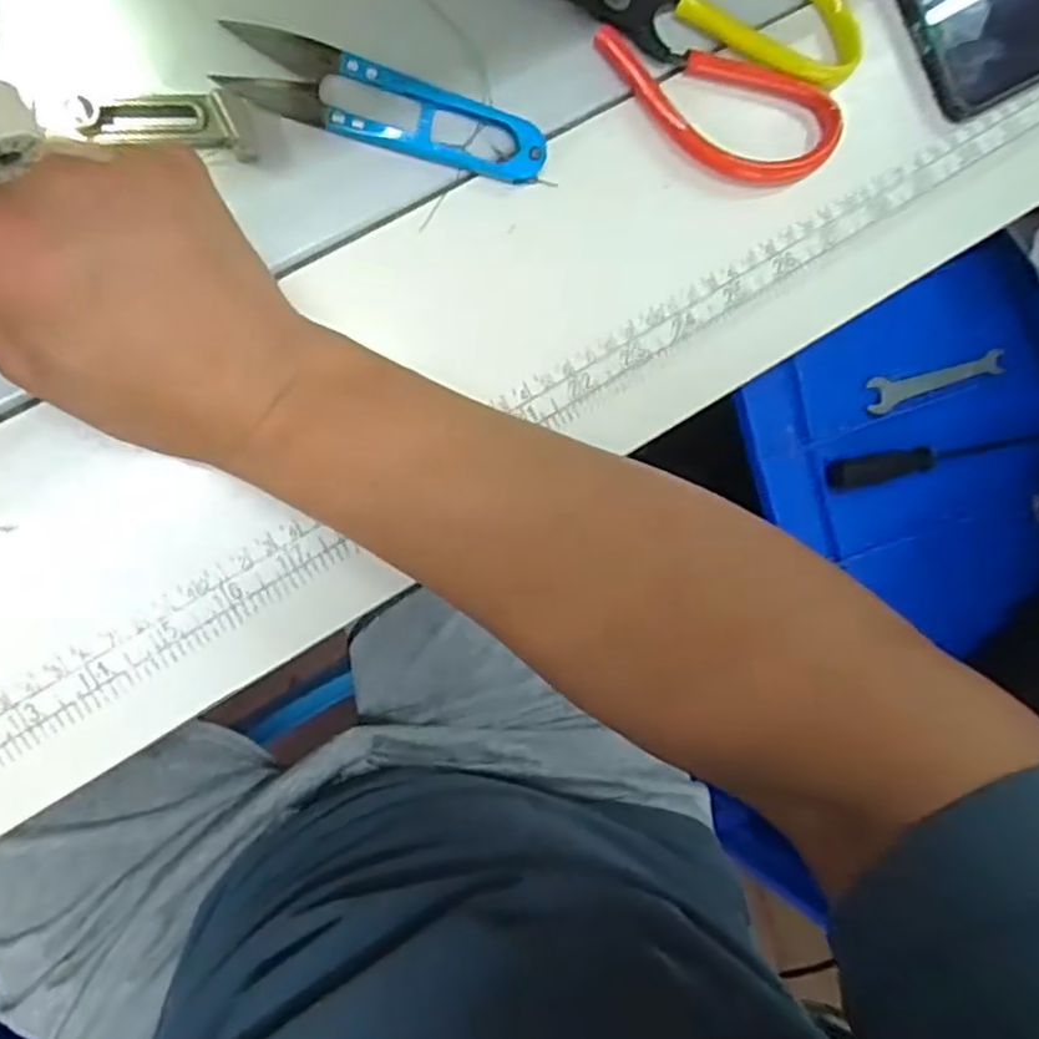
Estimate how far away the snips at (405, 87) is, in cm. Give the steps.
Edge pixels: (224, 28), (545, 136)
Actual size ≈ 12.3 cm
Apparent size = √((545 - 224)² + (136 - 28)²) = 339 px
Focal length ≈ 830 px
Distance from the camera = focal length × actual size / apparent size = 830 × 12.3 / 339 = 30.1 cm
